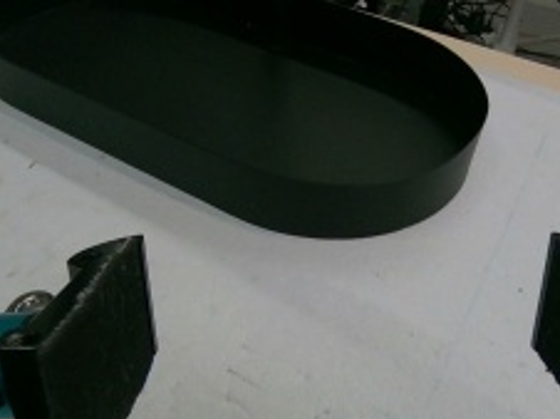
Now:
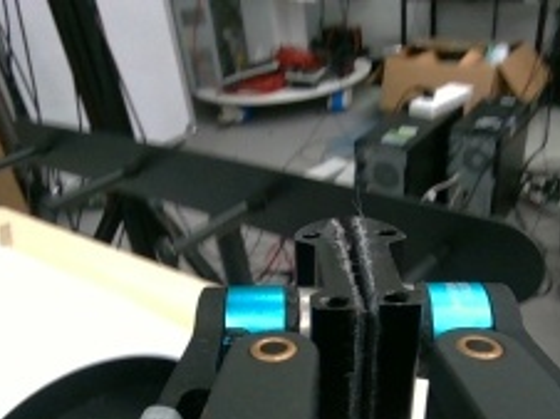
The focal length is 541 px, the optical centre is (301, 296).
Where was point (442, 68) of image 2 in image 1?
out of view
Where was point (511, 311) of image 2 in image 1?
on the gripper
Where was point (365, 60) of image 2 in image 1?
out of view
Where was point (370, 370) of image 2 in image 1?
on the gripper
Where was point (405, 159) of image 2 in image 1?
out of view
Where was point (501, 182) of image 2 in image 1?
[431, 1]
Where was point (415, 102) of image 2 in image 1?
out of view
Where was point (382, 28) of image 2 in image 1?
out of view
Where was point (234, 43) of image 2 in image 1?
out of view
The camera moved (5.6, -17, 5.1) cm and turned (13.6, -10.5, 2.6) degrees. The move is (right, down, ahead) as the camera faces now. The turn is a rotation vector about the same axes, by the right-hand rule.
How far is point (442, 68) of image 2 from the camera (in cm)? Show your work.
In image 1: out of view, so can't triangulate
Depth by eye ≈ 217.2 cm
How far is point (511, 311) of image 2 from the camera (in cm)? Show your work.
In image 1: it moves with the camera, so can't triangulate
Depth by eye ≈ 9.1 cm
